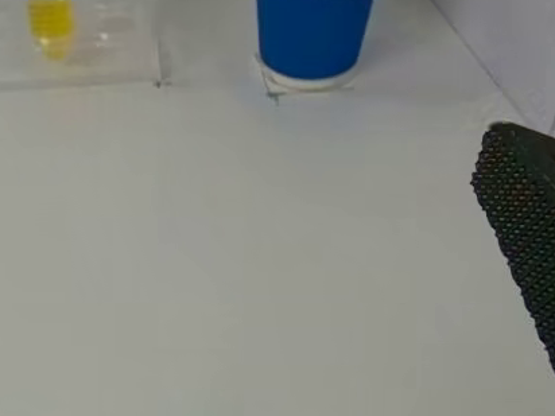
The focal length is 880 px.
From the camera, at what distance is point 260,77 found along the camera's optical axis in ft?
1.792

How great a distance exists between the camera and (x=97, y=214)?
441 mm

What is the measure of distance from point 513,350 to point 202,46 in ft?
0.912

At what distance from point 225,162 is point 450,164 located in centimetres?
11.7

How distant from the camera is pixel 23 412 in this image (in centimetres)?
34.6

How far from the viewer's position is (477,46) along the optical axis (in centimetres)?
57.7

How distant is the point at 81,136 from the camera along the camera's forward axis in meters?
0.488

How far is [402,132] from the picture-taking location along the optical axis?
1.687 ft

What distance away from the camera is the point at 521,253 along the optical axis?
0.125 meters

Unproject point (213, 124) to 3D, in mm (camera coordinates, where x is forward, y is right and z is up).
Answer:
(506, -38, 48)

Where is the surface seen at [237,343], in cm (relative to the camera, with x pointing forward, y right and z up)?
(38.6, -1.9, -5.9)

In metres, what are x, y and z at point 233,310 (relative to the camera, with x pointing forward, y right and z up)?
(0.401, -0.021, -0.046)

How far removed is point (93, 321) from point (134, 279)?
3.2 centimetres

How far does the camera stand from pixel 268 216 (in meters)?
0.451

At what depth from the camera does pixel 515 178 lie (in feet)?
0.411
